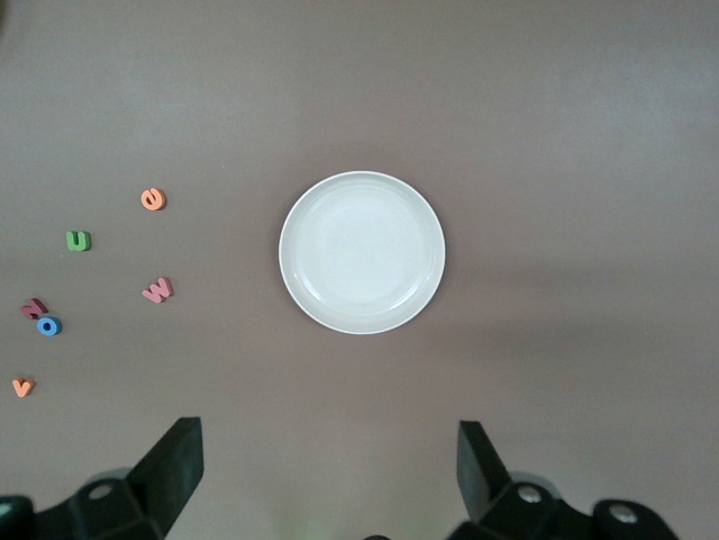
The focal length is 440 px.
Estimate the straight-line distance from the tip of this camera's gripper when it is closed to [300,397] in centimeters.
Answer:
44.5

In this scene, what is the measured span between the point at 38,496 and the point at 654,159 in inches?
37.36

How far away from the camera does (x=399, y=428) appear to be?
0.60 m

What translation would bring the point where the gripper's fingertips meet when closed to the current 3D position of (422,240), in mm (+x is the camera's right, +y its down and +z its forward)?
(84, -98, 363)

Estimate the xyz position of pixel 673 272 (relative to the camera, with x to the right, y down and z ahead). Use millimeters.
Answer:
(392, 1, 542)

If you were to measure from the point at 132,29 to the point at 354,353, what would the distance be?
465 millimetres

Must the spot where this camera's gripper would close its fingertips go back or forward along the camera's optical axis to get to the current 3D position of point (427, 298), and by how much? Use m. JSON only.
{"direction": "forward", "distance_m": 0.368}

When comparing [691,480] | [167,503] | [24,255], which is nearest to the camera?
[167,503]

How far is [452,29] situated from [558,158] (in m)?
0.19

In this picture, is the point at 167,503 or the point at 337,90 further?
the point at 337,90

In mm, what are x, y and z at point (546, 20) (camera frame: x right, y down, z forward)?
(206, -281, 482)

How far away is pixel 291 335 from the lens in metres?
0.57

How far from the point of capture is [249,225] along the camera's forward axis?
537 mm

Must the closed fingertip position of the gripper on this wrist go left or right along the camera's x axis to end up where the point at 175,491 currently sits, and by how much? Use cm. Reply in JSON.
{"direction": "left", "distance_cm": 4.5}

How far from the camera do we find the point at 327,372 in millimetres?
580

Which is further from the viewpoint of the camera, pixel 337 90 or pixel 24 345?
pixel 24 345

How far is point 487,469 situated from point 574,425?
0.56 m

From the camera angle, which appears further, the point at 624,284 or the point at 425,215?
the point at 624,284

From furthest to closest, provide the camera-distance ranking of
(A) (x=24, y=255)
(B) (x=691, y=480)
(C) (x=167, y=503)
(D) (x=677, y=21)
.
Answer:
1. (B) (x=691, y=480)
2. (A) (x=24, y=255)
3. (D) (x=677, y=21)
4. (C) (x=167, y=503)

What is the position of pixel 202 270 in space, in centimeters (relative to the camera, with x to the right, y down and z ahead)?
(-20.2, -0.2, 55.0)

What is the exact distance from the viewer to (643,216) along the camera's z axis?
52.8 cm

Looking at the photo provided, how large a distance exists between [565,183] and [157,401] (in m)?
0.60

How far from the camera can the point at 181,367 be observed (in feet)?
1.91

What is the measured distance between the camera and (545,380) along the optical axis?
1.893 feet

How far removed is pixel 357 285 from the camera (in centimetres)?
54.8

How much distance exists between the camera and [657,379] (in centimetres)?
57.4

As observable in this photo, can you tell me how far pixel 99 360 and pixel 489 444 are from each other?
0.60m
